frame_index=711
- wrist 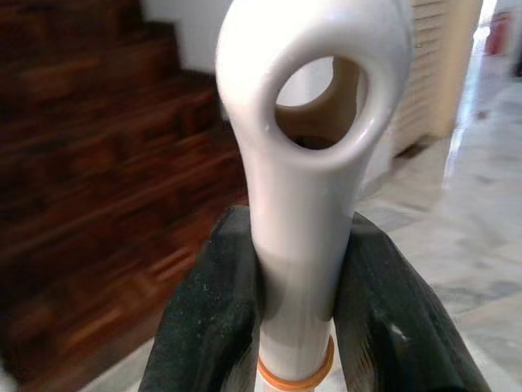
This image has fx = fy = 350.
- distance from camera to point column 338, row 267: 2.9 in
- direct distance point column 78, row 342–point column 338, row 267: 35.4 in
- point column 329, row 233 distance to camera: 2.6 in
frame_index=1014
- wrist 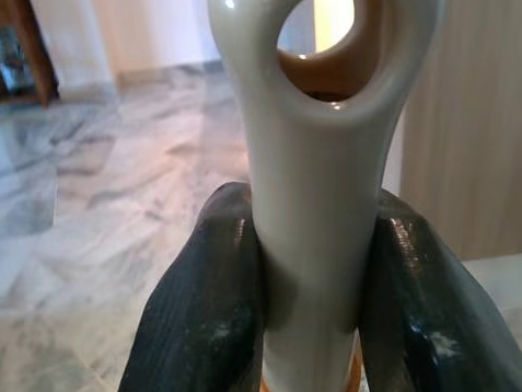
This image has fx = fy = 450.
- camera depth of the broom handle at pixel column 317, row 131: 2.3 in
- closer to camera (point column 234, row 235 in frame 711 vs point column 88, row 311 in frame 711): point column 234, row 235 in frame 711
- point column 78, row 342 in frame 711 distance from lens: 31.4 in
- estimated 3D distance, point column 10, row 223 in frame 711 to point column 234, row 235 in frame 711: 40.4 in
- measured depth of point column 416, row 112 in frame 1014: 35.8 in
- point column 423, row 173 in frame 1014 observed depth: 39.4 in
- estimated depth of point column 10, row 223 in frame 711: 35.0 in
